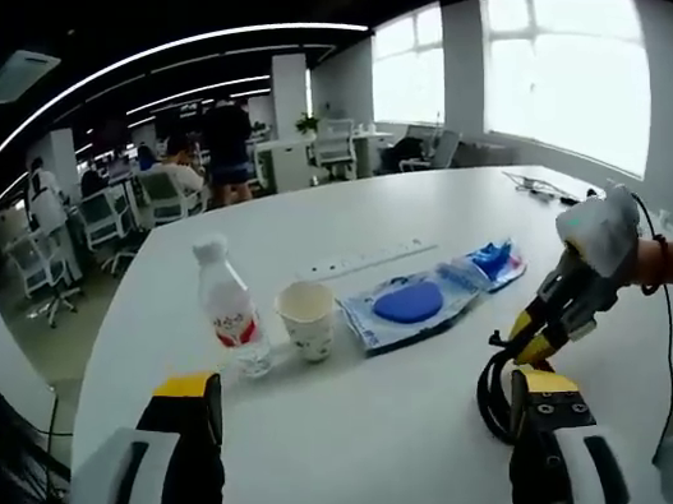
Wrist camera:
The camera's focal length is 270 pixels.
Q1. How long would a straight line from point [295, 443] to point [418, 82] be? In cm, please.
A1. They're about 397.6 cm apart.

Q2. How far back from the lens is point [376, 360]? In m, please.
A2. Roughly 0.307 m.

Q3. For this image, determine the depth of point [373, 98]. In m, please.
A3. That's 4.069 m.

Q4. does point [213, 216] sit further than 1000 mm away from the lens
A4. no

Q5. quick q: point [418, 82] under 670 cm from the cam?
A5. yes

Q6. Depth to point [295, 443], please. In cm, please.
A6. Somewhere near 21.8 cm.

